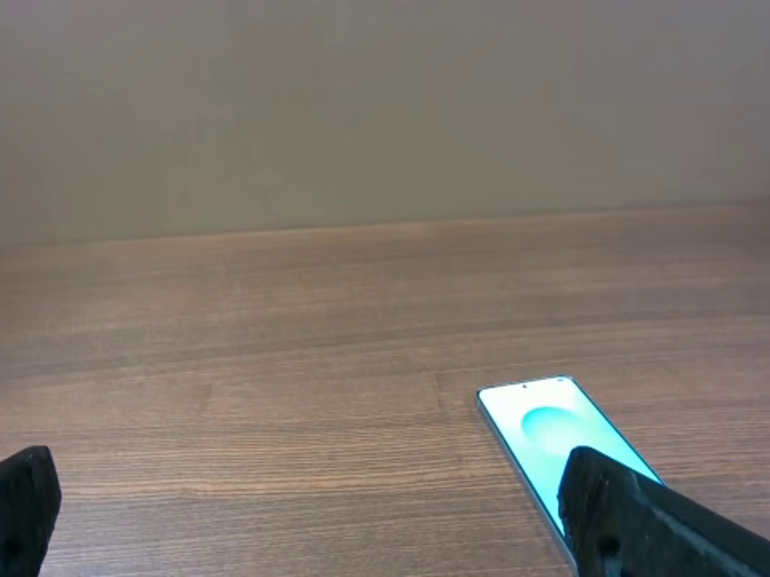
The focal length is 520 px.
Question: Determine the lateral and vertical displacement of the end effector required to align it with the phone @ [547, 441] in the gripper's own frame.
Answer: right: 13.9 centimeters; down: 14.4 centimeters

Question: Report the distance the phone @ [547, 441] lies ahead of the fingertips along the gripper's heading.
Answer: approximately 16.7 centimeters

